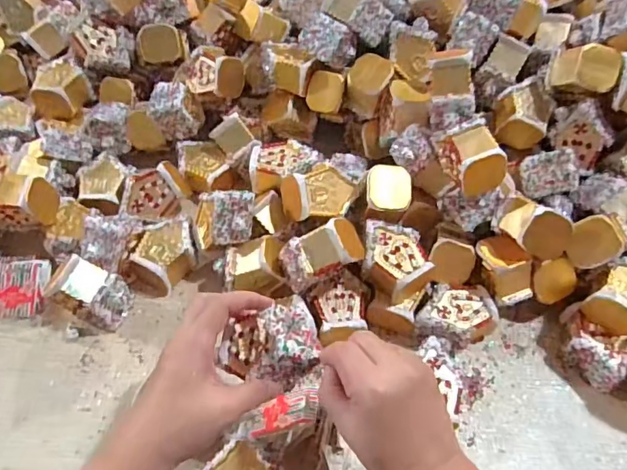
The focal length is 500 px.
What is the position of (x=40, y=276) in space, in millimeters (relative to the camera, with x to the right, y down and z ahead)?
(-307, 47, 558)

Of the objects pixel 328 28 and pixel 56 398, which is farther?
pixel 328 28

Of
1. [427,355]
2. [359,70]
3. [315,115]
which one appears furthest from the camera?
[315,115]

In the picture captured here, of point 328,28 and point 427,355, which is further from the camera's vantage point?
point 328,28

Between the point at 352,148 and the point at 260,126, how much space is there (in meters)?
0.130

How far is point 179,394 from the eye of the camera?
33.8cm

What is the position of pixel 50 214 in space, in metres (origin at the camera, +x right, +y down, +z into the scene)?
(-0.294, -0.023, 0.554)

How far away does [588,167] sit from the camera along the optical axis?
1.926 ft

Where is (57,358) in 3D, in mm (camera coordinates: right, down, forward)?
(-269, 130, 521)

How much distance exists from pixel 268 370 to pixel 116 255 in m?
0.245

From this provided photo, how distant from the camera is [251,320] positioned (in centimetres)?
40.6

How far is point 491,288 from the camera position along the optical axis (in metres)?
0.535

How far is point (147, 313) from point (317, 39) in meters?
0.384

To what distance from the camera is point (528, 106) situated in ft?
1.959

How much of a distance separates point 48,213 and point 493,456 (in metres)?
0.532

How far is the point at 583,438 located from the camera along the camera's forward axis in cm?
50.1

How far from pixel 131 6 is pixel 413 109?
0.391 m

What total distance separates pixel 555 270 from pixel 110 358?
0.481 m

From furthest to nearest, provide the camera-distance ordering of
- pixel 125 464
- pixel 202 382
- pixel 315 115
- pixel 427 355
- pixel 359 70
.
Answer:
pixel 315 115 > pixel 359 70 > pixel 427 355 > pixel 202 382 > pixel 125 464

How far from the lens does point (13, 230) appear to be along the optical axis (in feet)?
1.882

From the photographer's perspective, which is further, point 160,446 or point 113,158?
point 113,158

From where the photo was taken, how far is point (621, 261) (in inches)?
20.22

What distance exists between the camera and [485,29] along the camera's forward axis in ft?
1.976
